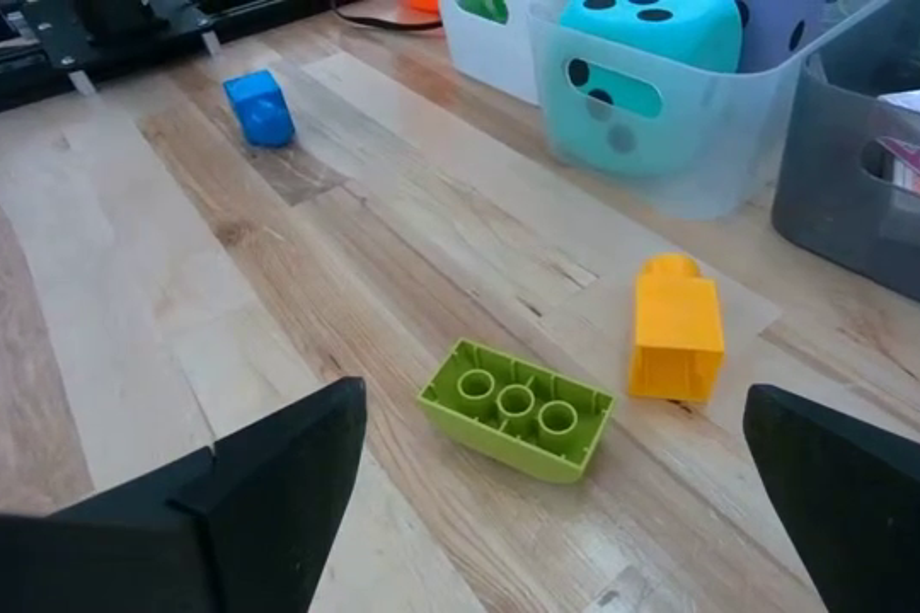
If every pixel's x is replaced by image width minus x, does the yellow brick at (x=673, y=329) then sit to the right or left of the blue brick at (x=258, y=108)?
left

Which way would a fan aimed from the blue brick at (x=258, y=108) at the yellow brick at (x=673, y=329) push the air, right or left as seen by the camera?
right

